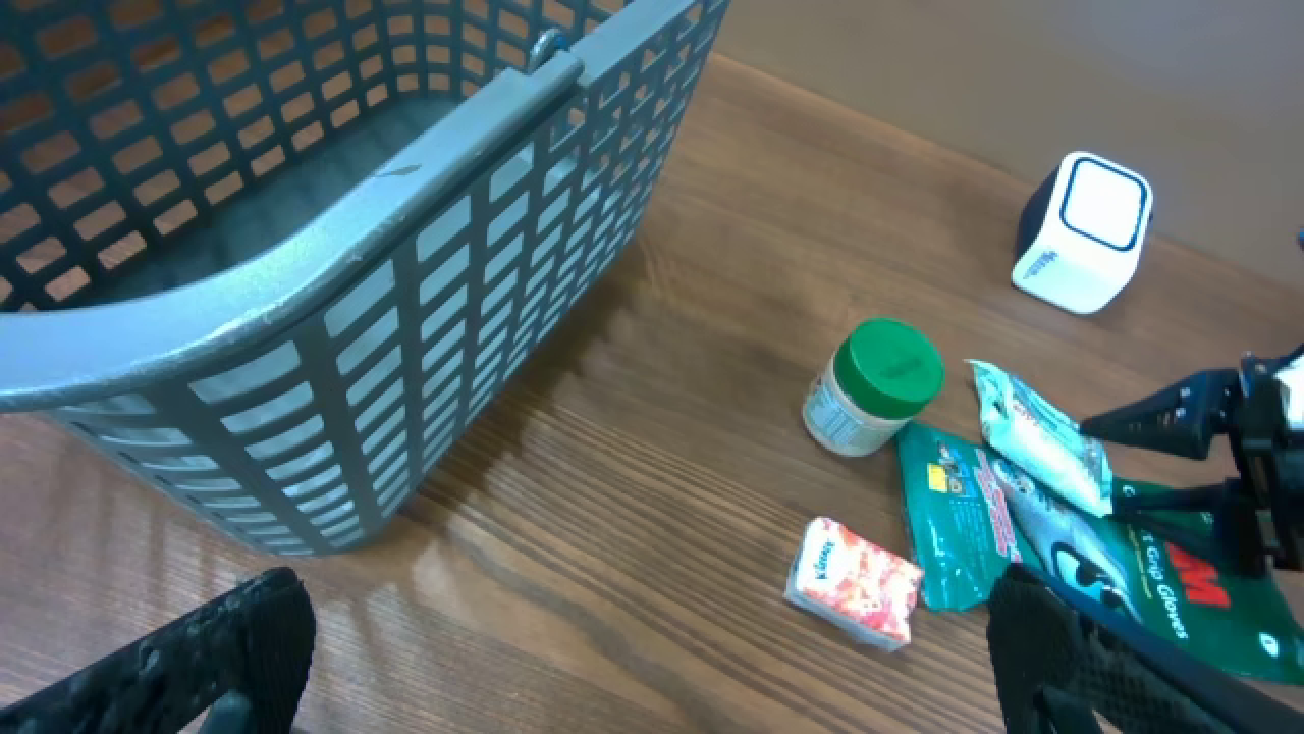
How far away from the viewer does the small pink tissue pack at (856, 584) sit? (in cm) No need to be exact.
about 39 centimeters
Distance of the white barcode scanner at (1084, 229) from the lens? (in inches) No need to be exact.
about 23 inches
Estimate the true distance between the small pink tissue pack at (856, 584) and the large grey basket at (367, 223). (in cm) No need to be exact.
about 34 centimeters
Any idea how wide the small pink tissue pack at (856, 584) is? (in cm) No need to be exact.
about 7 centimeters
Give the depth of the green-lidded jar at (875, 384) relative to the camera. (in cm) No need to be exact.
about 41 centimeters
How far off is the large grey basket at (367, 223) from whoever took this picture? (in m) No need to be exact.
about 0.15 meters
